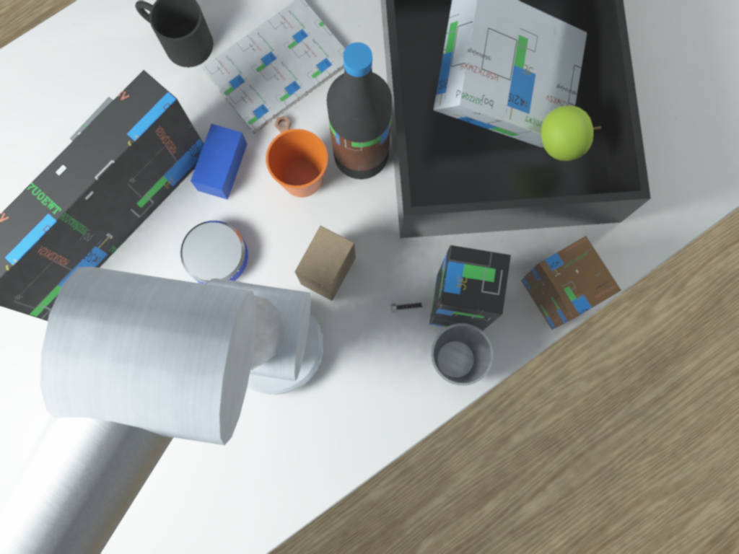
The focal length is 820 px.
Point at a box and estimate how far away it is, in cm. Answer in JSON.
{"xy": [470, 288], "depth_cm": 90.1}
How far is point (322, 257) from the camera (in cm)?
100.1
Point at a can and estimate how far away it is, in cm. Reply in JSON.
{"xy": [213, 252], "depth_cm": 106.5}
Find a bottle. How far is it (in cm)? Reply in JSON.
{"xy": [359, 115], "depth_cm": 91.4}
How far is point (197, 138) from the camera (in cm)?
105.7
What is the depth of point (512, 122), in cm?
102.6
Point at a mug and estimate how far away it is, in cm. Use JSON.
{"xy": [177, 26], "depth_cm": 115.4}
